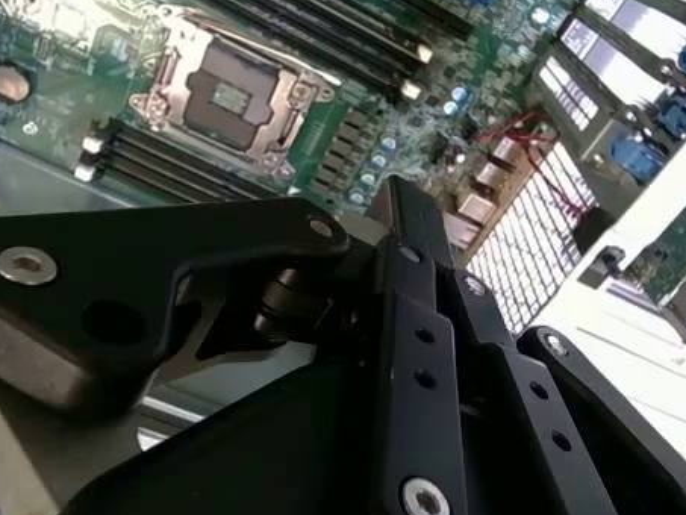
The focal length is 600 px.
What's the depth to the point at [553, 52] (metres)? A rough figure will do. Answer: Somewhere near 0.30 m.
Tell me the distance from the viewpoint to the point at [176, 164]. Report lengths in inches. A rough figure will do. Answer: That's 14 in.
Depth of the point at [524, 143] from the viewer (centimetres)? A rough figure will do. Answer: Maybe 33 cm.
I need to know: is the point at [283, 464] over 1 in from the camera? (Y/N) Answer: Y
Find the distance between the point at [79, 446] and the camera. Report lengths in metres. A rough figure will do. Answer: Roughly 0.07 m.
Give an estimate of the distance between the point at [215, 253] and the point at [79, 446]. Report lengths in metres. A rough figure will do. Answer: I'd say 0.03 m.
